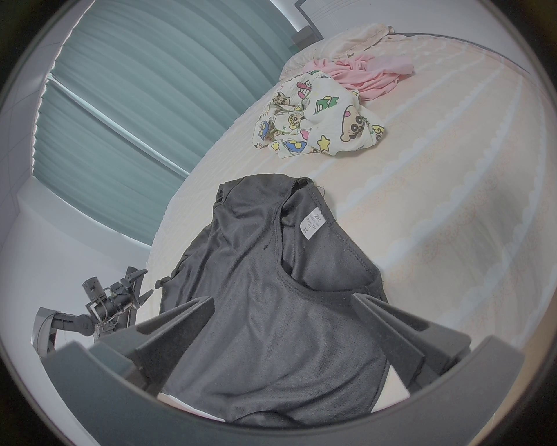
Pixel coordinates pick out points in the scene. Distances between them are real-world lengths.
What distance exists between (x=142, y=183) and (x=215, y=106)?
3.988 feet

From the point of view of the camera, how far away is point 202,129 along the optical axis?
122.5 centimetres

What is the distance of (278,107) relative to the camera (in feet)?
1.000

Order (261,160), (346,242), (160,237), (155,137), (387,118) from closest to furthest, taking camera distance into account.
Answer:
1. (346,242)
2. (387,118)
3. (261,160)
4. (160,237)
5. (155,137)

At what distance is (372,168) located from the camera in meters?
0.164

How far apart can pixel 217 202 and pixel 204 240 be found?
0.319 feet

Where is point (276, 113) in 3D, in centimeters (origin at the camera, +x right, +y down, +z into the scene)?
(-0.3, -25.9, 31.0)

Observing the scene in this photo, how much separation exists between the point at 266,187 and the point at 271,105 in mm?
229

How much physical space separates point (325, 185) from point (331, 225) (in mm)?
66

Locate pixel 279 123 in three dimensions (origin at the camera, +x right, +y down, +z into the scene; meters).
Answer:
(0.004, -0.217, 0.291)

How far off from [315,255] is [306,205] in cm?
5.7

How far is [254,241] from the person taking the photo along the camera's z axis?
22.1 cm

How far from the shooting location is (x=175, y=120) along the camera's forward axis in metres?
1.075

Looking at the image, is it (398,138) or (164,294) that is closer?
(398,138)

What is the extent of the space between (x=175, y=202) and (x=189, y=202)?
49.3cm

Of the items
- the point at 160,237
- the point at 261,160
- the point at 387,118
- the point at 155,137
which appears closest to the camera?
the point at 387,118

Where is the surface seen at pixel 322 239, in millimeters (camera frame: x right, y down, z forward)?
(50, 18, 165)

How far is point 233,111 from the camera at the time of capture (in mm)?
1189

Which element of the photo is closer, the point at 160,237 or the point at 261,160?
the point at 261,160

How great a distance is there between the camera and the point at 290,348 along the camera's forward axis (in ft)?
0.419

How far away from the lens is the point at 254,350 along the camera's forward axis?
146 millimetres

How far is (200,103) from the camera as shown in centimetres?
104.9

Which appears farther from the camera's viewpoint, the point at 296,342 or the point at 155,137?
the point at 155,137
